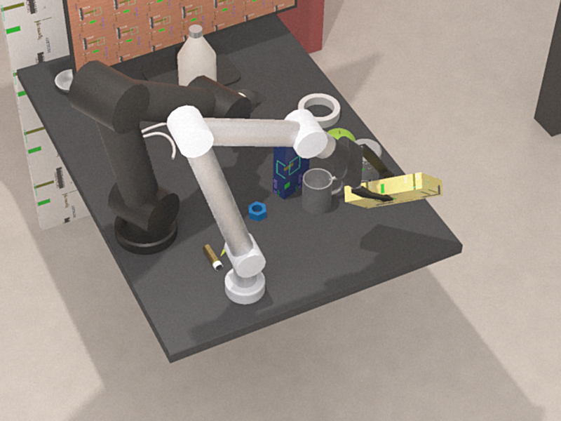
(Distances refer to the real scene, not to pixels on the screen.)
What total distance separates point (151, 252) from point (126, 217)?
0.100 meters

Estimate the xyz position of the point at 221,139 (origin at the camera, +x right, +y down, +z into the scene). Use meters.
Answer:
(-0.108, -0.130, 2.183)

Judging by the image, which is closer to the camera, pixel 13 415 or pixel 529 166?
pixel 13 415

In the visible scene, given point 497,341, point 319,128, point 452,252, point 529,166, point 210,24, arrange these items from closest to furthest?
point 319,128 < point 452,252 < point 210,24 < point 497,341 < point 529,166

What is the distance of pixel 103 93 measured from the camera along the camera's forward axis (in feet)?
7.408

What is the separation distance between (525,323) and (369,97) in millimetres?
1012

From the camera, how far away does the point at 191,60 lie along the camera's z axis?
106.51 inches

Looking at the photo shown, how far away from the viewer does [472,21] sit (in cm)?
422.4

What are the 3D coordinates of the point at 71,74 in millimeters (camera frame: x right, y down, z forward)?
(-531, -344, 3024)

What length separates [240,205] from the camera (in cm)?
273.4

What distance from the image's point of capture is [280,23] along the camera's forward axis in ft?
10.538

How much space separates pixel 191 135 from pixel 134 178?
367 mm

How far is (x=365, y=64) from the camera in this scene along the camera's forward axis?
404.7 centimetres

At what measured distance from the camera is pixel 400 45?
4119 millimetres

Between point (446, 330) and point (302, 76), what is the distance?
2.636ft

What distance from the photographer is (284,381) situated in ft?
10.266

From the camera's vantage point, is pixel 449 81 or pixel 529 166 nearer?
pixel 529 166
